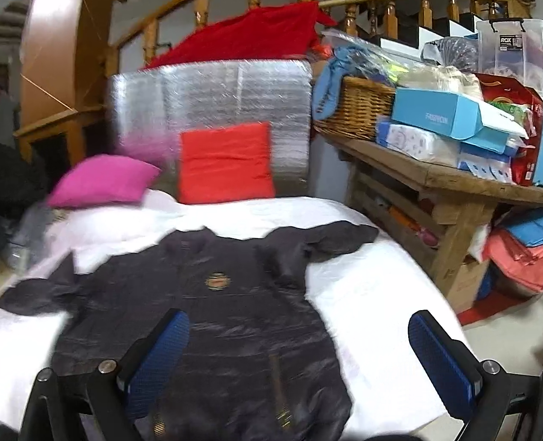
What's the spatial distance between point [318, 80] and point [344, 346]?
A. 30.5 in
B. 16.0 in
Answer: A
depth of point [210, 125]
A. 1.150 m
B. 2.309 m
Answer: A
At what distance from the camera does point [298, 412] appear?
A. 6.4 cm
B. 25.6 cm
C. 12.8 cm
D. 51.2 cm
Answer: B
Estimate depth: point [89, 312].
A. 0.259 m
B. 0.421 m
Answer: B
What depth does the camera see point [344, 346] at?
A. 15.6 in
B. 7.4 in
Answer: A
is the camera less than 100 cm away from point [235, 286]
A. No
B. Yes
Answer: B
